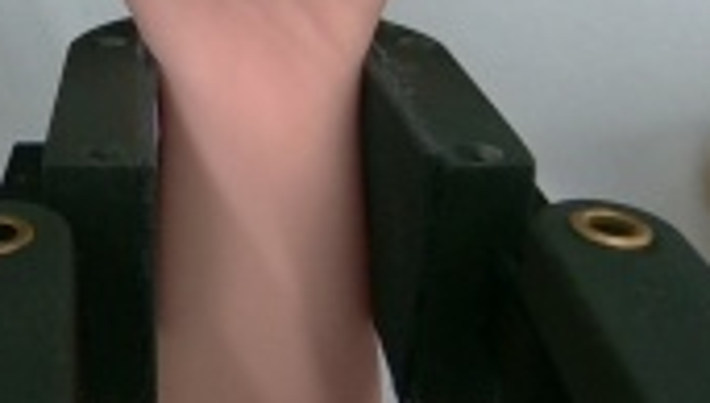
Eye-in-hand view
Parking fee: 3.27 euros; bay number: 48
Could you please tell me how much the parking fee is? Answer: 3.27 euros
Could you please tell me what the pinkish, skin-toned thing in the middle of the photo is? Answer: It looks like part of a person's hand or arm.
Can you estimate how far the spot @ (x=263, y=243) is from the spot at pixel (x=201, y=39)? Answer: 2.3 centimeters
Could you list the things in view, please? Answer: In view are dark gripper jaws with brass-coloured rings on the parts beside them, a person's bare arm or hand, and a pale grey background.
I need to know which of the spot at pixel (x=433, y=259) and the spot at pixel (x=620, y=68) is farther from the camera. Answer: the spot at pixel (x=620, y=68)
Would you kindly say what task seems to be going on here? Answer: The gripper seems to be closing around or holding a person's wrist or forearm, though the purpose isn't clear.
